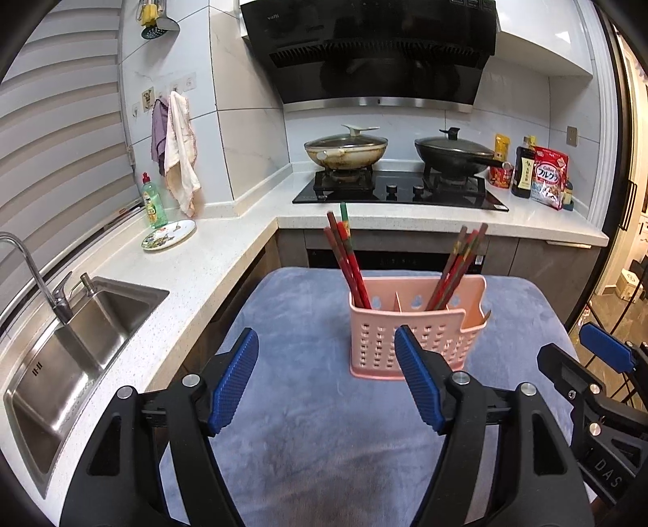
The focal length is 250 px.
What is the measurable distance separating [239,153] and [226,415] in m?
0.843

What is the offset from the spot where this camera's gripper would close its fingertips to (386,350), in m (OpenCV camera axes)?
(0.080, 0.078, 0.172)

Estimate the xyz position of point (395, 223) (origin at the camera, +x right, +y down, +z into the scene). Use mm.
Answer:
(201, -112, 683)

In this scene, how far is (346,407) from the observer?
1.005ft

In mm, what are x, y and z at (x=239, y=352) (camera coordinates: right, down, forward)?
(-35, 36, 93)

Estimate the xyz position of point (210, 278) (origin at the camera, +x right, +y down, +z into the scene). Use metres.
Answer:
(-0.246, 0.033, 0.495)

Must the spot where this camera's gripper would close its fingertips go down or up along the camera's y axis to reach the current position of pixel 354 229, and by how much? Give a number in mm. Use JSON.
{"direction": "up", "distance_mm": 134}

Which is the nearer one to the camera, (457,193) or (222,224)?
(222,224)

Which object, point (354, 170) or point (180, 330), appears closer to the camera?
point (180, 330)

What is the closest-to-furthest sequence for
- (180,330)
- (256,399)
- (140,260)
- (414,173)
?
1. (256,399)
2. (180,330)
3. (140,260)
4. (414,173)

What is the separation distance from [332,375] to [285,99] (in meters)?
1.132

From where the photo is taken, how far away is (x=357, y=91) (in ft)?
2.927

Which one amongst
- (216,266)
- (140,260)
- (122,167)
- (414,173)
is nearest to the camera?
(216,266)

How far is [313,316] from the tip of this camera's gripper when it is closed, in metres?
0.339

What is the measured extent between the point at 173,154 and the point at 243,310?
0.559 metres

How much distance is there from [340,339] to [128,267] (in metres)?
0.646

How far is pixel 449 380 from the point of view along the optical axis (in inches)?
2.77

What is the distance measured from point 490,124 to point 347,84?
729 mm

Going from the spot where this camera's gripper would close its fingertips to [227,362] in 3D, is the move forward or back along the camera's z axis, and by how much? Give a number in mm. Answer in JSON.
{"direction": "back", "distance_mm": 45}

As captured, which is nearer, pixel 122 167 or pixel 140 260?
pixel 140 260

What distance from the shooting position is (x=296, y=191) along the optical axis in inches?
37.15

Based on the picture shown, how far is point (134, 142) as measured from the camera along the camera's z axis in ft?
2.210

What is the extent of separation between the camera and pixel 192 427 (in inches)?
2.03

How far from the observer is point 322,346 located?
1.320 ft

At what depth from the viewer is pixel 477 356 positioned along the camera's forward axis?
34.3cm

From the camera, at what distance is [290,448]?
0.256m

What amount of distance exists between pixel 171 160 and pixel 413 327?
2.603 feet
